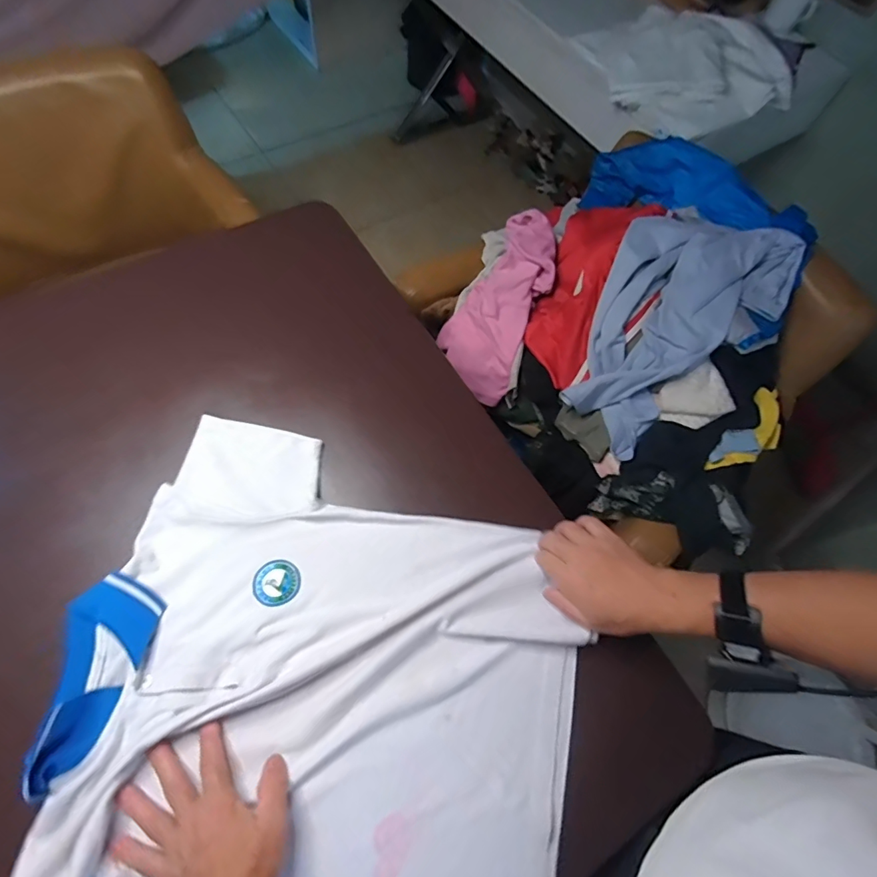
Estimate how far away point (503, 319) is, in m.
0.921
